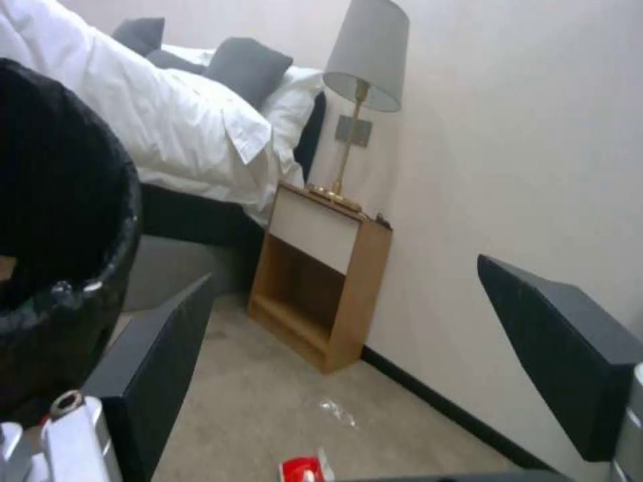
quick q: the point at 9,359 farther from cam than the point at 284,322? Reply YES or NO. -> NO
How far does the point at 293,165 lie from the point of view of this shot? In m, please. -> It's 1.50 meters away.
Need depth of the point at 78,45 from the camera. In m, please. -> Estimated at 0.72 meters.
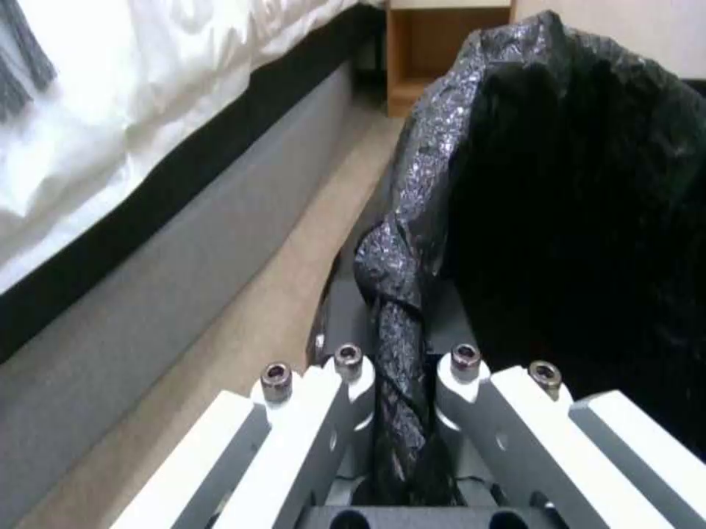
quick q: the point at 407,235 farther from cam than the point at 647,29? Reply YES or NO. -> NO
How far does the point at 245,129 lie from the point of view of this shot? In m, please. -> It's 0.71 meters away.
Need depth of the point at 453,417 from the camera. In m, please. -> Estimated at 0.09 meters.
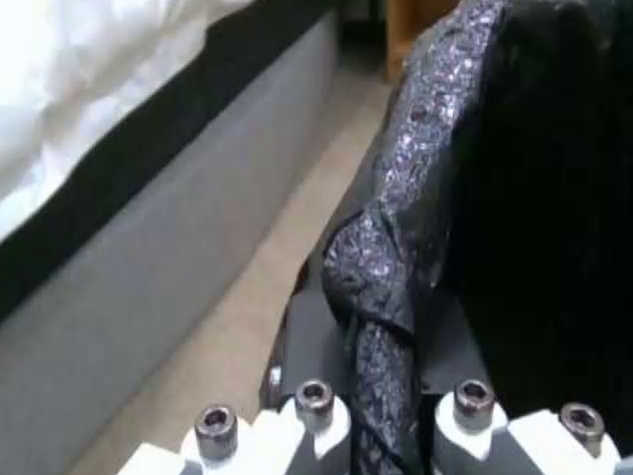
quick q: the point at 124,388 farther from cam than the point at 386,177? Reply YES or NO. -> YES
How far does the point at 511,299 lie from the point of view of this shot? In m, please. -> It's 0.18 meters away.
Need depth of the point at 287,219 from the camera. In m, please. -> Estimated at 0.92 meters.
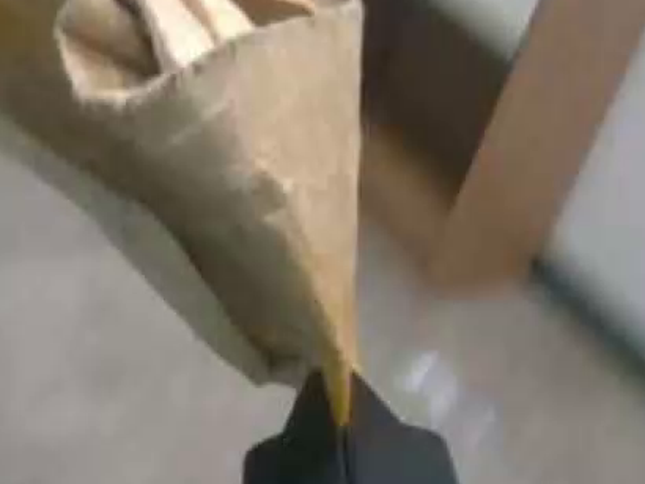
quick q: the point at 581,44 farther from cam than the point at 406,366? Reply YES or NO. -> YES
How far does the point at 408,84 lie from the point of view of this shot? In m, please. -> It's 1.31 meters away.
Need depth of the point at 0,333 from the camera. In m, please. -> Estimated at 0.61 meters.
